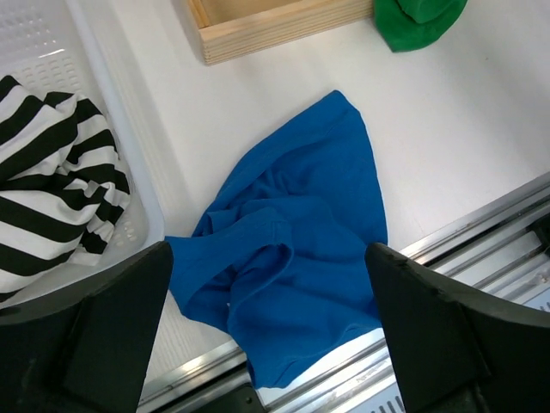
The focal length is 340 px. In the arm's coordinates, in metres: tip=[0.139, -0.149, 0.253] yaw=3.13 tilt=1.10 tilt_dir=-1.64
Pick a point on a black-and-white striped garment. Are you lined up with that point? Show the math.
Black-and-white striped garment: pixel (64, 182)
Going straight down, the gripper lands at: (252, 273)
Offset right in the image ~ -0.180 m
Offset up in the image ~ 0.079 m
Image right, in the arm's axes = (cos(yaw), sin(yaw)) = (cos(3.13), sin(3.13)) = (-1.000, 0.012)
Image up, in the arm's axes = (-sin(yaw), cos(yaw)) = (-0.012, -1.000)
Move = offset right * image right + offset up * image up = -0.180 * (-1.000, 0.012) + 0.079 * (-0.012, -1.000) = (0.179, -0.081) m
Target = tip + move = (0.139, -0.149) + (0.179, -0.081) = (0.318, -0.230) m
Length of the move = sqrt(0.179**2 + (-0.081)**2) = 0.196 m
Lined up (within 0.02 m)? 0.196 >= 0.02, so no
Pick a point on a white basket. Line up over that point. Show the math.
White basket: pixel (50, 52)
Going straight down, the gripper lands at: (252, 273)
Offset right in the image ~ -0.257 m
Offset up in the image ~ 0.269 m
Image right, in the arm's axes = (cos(yaw), sin(yaw)) = (cos(3.13), sin(3.13)) = (-1.000, 0.012)
Image up, in the arm's axes = (-sin(yaw), cos(yaw)) = (-0.012, -1.000)
Move = offset right * image right + offset up * image up = -0.257 * (-1.000, 0.012) + 0.269 * (-0.012, -1.000) = (0.254, -0.272) m
Target = tip + move = (0.139, -0.149) + (0.254, -0.272) = (0.393, -0.421) m
Length of the move = sqrt(0.254**2 + (-0.272)**2) = 0.372 m
Lined up before moving (within 0.02 m)? 0.372 >= 0.02, so no
